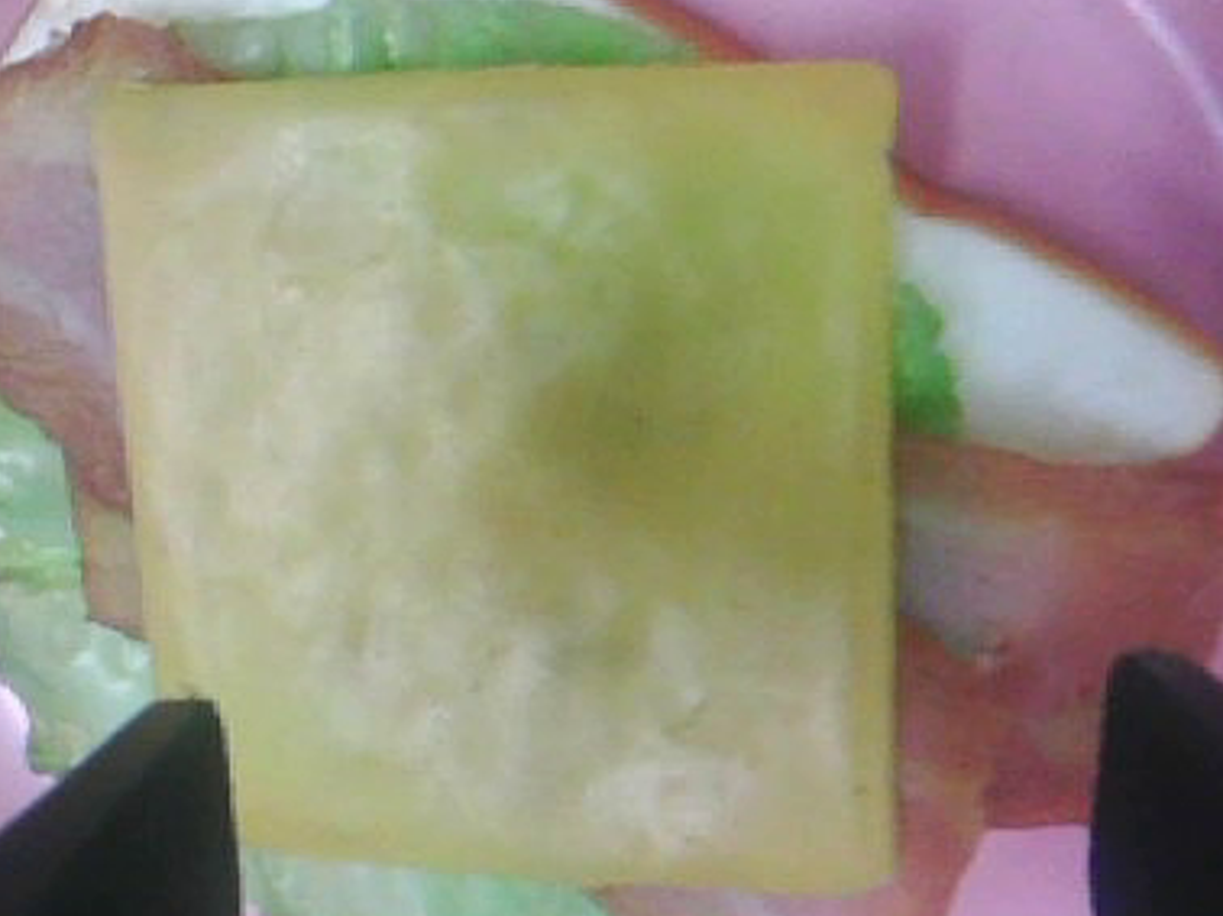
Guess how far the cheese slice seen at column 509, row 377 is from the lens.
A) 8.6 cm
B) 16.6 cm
B) 16.6 cm

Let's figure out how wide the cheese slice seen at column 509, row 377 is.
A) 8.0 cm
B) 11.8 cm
A) 8.0 cm

